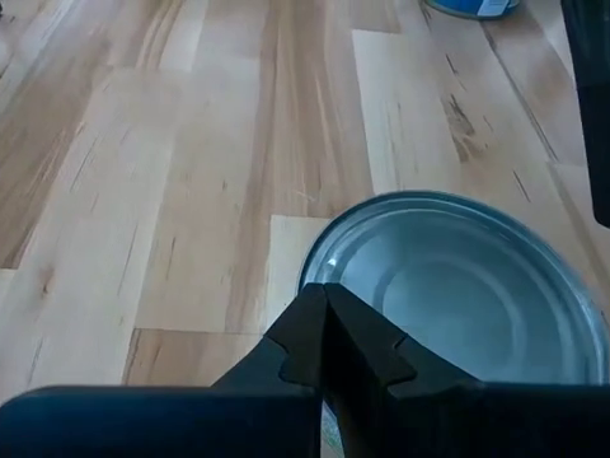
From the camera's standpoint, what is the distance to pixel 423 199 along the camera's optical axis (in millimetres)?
132

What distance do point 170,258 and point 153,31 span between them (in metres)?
0.209

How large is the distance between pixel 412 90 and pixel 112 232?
0.247 metres

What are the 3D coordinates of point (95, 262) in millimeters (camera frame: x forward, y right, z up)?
(216, -112, -18)

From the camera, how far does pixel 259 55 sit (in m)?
0.329

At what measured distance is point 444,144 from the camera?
30.4 centimetres

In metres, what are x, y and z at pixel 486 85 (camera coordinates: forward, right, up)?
(0.347, 0.150, 0.119)

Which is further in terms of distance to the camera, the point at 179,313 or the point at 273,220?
the point at 273,220

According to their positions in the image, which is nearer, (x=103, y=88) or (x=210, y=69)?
(x=103, y=88)

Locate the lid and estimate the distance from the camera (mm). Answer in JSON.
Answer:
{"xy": [458, 286], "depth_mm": 127}

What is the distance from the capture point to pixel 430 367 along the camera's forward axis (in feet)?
0.208

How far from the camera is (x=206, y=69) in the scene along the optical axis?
31.1 cm

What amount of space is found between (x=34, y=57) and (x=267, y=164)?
193mm

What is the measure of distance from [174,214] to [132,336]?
0.074 meters

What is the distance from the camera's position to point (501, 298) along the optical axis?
4.93 inches

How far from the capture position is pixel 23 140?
25.2 cm

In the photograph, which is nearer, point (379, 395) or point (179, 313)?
point (379, 395)

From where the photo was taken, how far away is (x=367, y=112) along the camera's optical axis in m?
0.312
